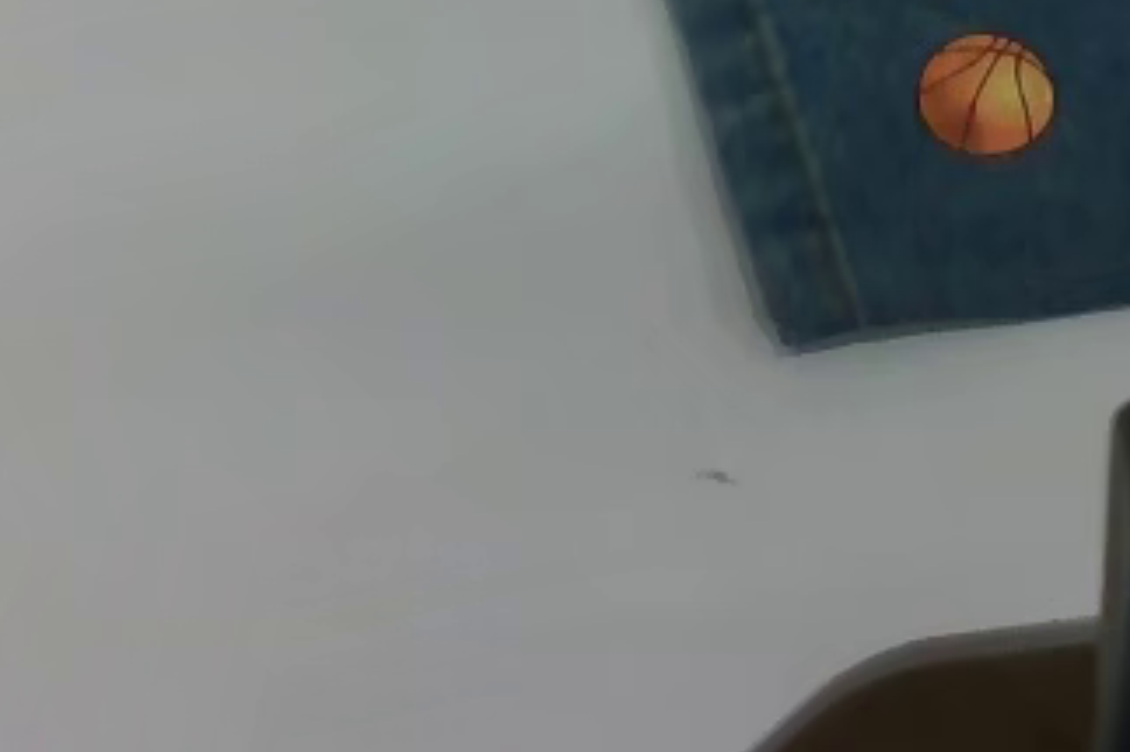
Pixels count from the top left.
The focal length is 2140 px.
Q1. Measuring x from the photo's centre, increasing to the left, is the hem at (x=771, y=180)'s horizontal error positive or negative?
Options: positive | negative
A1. negative

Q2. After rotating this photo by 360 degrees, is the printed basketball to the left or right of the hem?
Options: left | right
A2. right

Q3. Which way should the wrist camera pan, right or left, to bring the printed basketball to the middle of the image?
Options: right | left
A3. right

